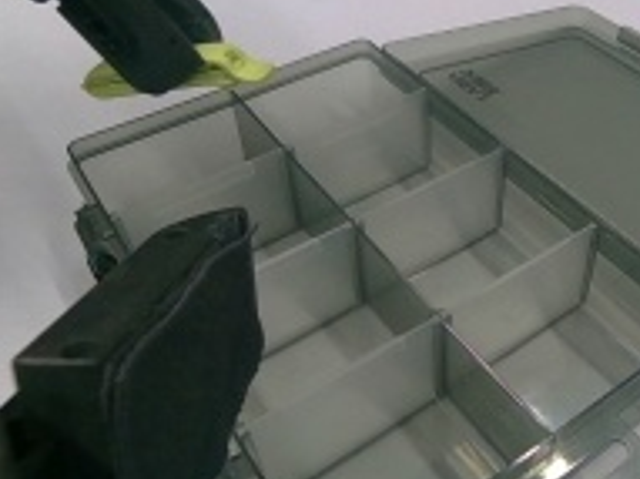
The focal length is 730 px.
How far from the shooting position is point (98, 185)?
0.295 metres

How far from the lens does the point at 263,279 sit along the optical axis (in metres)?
0.234

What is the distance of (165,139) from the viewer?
0.984ft

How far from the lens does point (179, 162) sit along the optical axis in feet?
1.011

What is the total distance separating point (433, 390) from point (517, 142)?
0.139m

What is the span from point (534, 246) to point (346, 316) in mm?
75

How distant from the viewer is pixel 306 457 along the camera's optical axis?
217 mm

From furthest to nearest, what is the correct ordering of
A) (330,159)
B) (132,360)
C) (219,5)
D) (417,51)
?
(219,5) → (417,51) → (330,159) → (132,360)

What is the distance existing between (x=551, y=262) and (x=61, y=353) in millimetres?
185

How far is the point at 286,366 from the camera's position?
0.835ft

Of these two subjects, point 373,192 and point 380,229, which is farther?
point 373,192

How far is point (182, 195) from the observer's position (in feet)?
0.877

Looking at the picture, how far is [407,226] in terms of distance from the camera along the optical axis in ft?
0.846

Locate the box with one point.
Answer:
(430, 303)

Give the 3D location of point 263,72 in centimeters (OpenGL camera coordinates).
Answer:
(-1.8, 5.5, -24.5)

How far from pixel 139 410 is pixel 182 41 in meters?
0.186

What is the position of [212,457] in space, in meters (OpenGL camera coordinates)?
(-0.011, -0.024, -0.086)

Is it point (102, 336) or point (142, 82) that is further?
point (142, 82)
